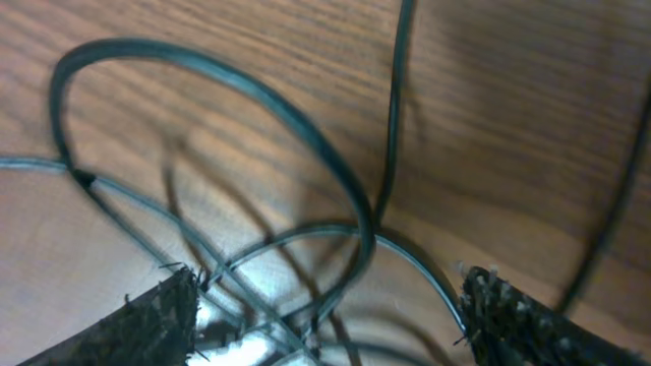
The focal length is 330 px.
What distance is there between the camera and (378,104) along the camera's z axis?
16.0 cm

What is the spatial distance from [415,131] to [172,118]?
12.1 cm

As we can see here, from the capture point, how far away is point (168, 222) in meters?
0.163

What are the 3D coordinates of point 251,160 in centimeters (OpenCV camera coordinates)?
(-3.5, -1.1, 16.3)

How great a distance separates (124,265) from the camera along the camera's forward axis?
0.163 m

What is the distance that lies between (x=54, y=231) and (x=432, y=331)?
19.3 cm

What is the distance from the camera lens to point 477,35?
16.0cm

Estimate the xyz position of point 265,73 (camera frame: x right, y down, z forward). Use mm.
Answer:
(-28, -54, 165)

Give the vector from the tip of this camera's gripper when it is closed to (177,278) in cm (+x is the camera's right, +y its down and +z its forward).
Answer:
(-4.0, -0.8, -0.4)

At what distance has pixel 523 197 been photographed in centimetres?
15.3

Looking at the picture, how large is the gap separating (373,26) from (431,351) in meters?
0.157

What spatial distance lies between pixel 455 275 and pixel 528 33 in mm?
122

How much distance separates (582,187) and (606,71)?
0.057 m

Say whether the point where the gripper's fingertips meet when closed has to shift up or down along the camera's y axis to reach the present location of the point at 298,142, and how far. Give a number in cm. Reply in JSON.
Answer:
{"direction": "up", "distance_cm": 5.4}

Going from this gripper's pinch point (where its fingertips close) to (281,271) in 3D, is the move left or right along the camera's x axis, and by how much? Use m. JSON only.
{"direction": "left", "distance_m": 0.020}

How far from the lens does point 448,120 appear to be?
15.8 cm

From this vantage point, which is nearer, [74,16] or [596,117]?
[596,117]

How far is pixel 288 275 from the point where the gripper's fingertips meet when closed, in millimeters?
65

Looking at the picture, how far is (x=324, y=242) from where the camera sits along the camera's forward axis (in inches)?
6.20

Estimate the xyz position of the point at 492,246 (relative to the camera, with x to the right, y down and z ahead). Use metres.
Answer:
(0.079, 0.030, 0.152)

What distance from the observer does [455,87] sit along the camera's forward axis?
159mm

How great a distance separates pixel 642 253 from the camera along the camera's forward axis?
148 mm
